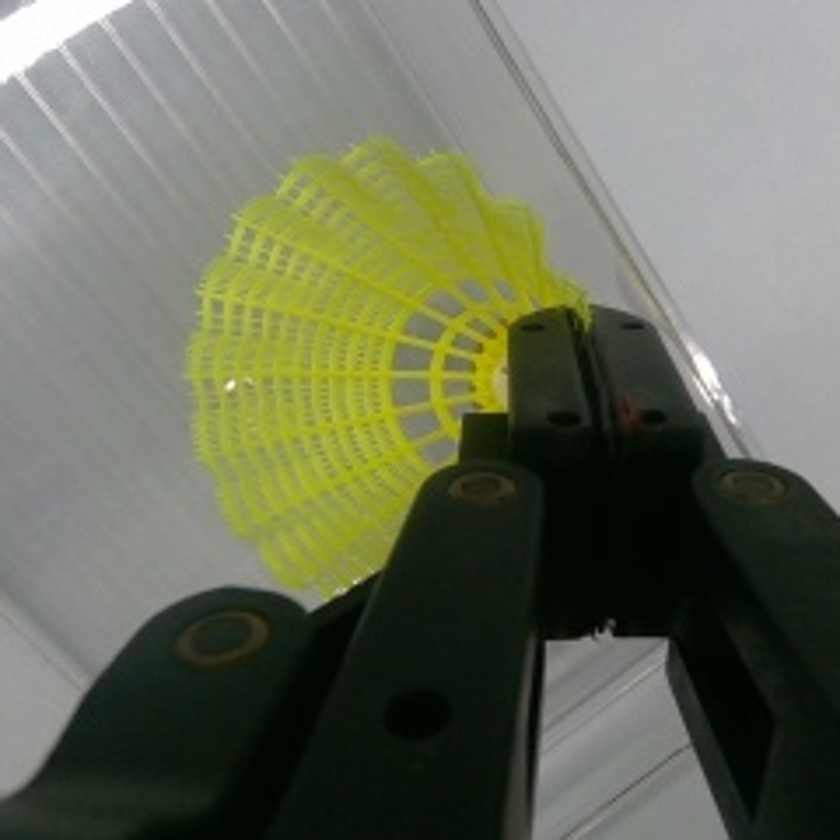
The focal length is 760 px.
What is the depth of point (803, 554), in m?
0.069
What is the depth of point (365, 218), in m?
0.140
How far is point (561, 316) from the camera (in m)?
0.134
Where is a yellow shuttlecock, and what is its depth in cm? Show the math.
Position in the image: (379, 271)
Edges: (221, 501), (475, 179)
Apparent span = sqrt((475 - 221)^2 + (501 - 179)^2) = 410 px
Actual span: about 7.8 cm
Depth = focal length * actual span / apparent span = 760 * 7.8 / 410 = 14.5 cm
